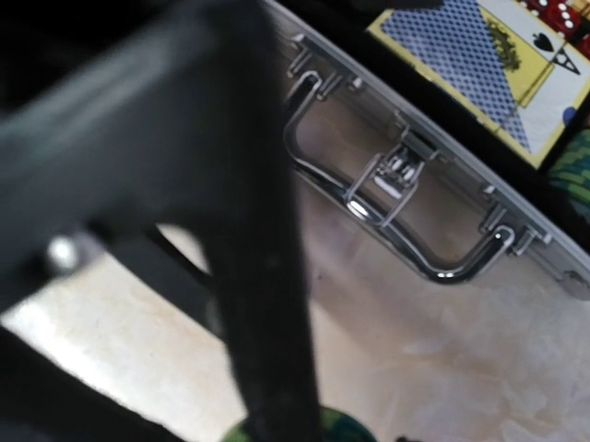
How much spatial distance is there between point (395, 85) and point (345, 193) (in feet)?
0.153

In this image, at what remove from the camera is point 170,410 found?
0.179 metres

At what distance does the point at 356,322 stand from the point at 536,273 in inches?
3.30

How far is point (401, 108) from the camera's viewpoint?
6.74 inches

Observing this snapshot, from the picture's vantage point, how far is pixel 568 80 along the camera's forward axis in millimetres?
183

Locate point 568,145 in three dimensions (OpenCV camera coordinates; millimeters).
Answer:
(115, -31, 177)

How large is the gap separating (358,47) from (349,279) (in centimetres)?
9.3

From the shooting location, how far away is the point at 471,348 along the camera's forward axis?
0.612 ft

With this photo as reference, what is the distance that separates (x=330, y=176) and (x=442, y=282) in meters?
0.062

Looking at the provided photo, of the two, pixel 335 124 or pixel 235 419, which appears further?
pixel 335 124

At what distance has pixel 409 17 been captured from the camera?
18.6cm

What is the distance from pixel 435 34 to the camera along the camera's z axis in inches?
7.25

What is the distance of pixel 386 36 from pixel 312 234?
8.7 centimetres

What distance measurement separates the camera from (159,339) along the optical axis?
184 mm

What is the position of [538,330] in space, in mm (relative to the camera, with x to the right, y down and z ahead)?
(108, 48, 188)

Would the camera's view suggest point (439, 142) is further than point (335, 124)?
No

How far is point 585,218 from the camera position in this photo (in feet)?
0.530

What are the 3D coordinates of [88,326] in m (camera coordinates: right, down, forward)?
(-0.084, 0.044, 0.184)

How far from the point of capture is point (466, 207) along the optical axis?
7.74 inches

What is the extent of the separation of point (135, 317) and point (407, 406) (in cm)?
11.7
